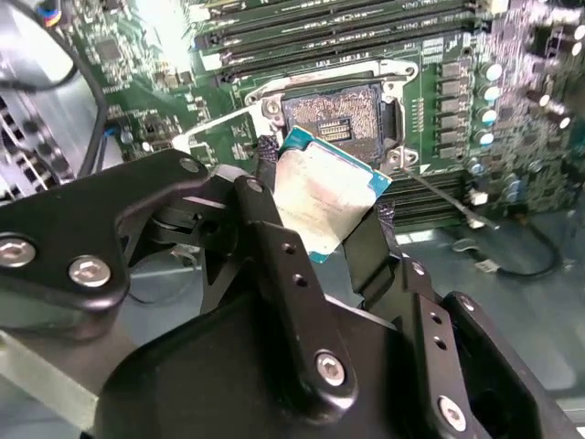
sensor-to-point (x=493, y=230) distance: 26.1 centimeters.
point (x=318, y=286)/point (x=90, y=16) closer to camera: Point (x=318, y=286).
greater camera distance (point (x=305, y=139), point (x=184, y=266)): Point (x=184, y=266).
